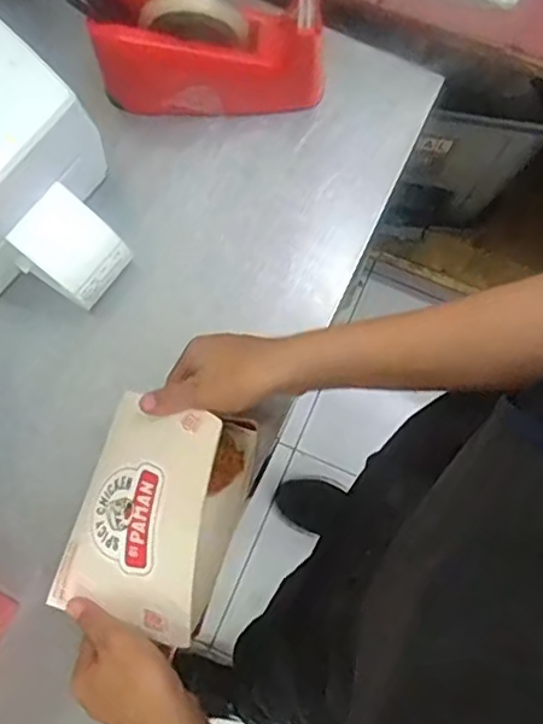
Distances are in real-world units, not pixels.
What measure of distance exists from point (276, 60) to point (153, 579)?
0.45 meters

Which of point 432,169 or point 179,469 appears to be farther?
point 432,169

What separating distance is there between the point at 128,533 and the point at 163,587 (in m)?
0.04

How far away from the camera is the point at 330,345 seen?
443 millimetres

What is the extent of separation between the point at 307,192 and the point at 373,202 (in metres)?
0.06

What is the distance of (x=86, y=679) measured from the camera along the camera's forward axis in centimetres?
45.7

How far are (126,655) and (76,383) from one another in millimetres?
259

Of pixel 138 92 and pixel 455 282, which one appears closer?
pixel 138 92

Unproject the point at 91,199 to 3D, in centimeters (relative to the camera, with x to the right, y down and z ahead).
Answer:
(-16.6, -14.9, 62.2)

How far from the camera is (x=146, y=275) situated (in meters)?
0.62

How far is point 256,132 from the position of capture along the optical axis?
2.117 feet

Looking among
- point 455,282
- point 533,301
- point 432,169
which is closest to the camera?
point 533,301

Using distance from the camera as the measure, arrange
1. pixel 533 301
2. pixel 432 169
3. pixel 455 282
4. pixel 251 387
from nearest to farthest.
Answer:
pixel 533 301 < pixel 251 387 < pixel 432 169 < pixel 455 282

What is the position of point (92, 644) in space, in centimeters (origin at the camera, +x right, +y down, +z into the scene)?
(-12.2, 19.2, 46.3)

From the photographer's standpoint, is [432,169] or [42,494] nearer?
[42,494]

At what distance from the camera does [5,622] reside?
1.858 ft

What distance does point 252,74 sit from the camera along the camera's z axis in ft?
2.00

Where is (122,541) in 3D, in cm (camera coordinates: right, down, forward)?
(-10.7, 12.8, 48.7)

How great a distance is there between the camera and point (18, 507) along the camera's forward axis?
594mm

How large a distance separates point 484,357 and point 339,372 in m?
0.09

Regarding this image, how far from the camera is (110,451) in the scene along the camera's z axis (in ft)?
1.73

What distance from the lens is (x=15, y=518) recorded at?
0.59 meters

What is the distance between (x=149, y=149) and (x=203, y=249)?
11.0 centimetres
